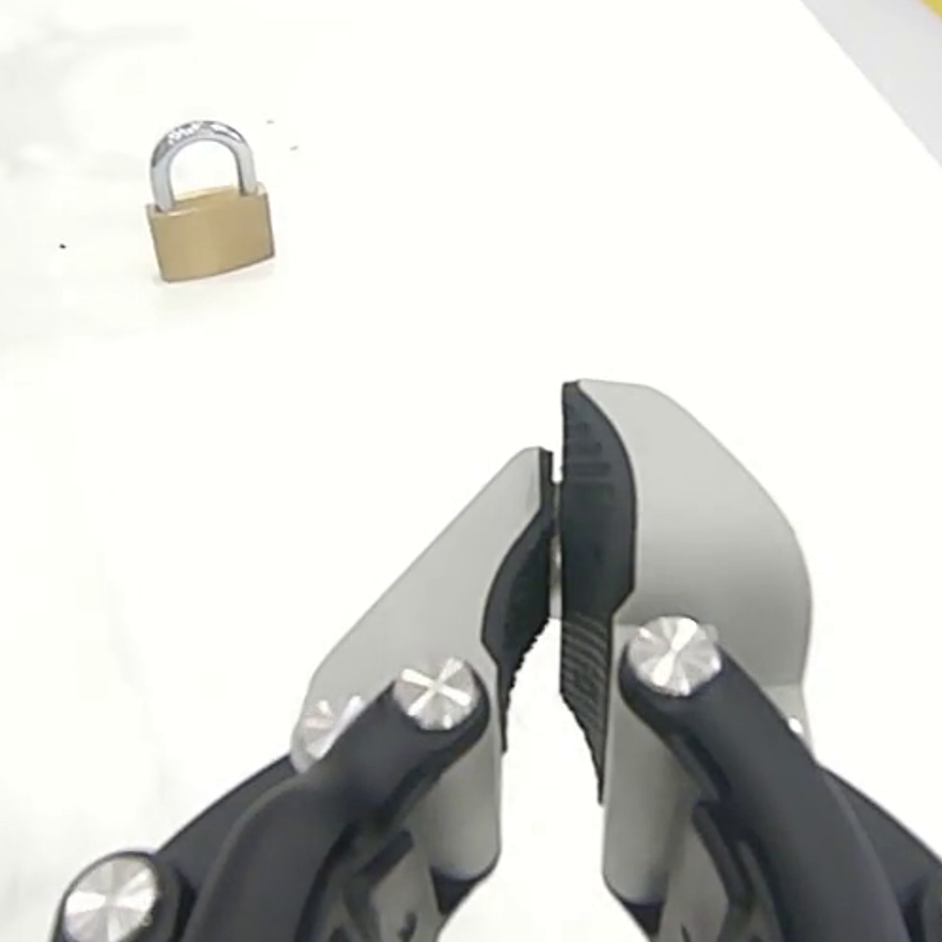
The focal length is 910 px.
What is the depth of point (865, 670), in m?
0.275
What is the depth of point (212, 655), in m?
0.252
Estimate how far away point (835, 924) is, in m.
0.065
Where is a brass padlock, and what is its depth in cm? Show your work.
Pixel: (203, 235)
Endpoints: (148, 210), (259, 187)
Apparent size = sqrt((259 - 148)**2 + (210 - 187)**2) = 113 px
Physical size ~ 4.1 cm
Depth = focal length * physical size / apparent size = 910 * 4.1 / 113 = 33.0 cm
